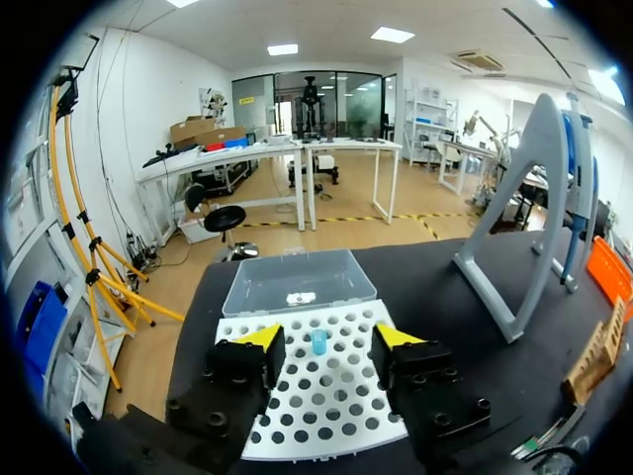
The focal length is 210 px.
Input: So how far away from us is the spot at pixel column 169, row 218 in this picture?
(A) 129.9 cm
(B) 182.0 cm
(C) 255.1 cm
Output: B
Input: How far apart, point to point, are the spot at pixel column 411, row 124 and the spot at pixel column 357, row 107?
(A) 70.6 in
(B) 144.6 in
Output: A
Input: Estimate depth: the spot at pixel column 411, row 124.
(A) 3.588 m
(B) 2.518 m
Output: A
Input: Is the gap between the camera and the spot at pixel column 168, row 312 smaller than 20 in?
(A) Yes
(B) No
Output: B
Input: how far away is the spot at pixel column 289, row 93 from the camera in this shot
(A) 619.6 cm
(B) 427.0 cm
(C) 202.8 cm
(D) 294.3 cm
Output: B
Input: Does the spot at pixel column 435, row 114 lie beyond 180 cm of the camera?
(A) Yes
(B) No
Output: A
